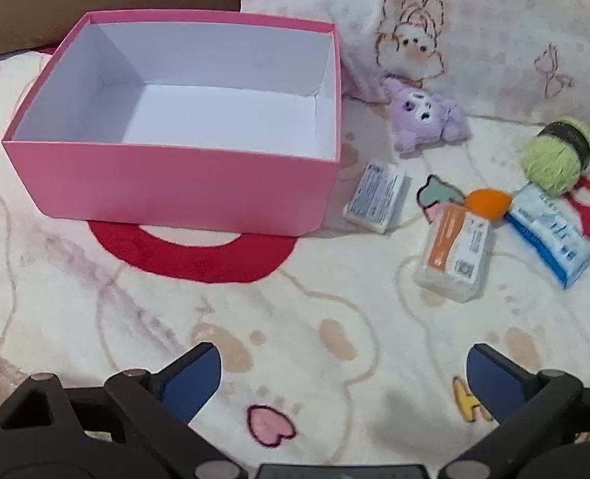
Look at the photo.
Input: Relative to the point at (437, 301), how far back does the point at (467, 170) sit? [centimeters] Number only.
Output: 9.2
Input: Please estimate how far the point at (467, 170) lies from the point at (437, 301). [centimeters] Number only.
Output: 18.2
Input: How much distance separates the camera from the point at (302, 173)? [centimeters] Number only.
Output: 32.2
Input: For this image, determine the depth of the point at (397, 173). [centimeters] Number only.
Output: 43.9
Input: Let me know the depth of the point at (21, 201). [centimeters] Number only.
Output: 38.4
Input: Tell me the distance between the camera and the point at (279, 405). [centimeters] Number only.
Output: 31.7
